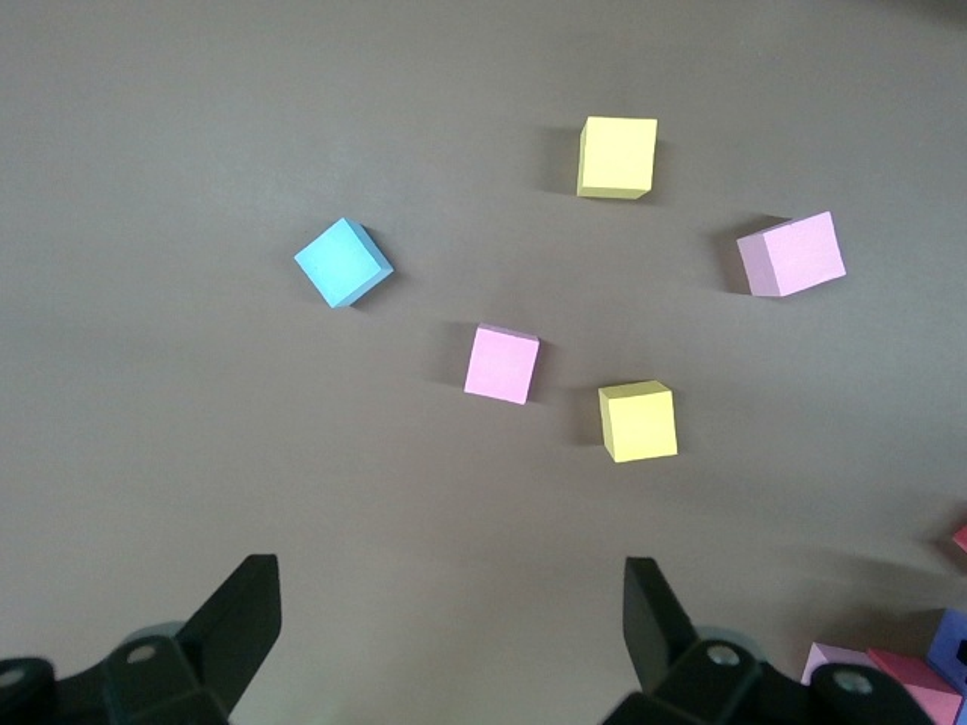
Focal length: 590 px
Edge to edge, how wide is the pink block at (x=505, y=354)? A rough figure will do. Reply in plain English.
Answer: 6 cm, roughly.
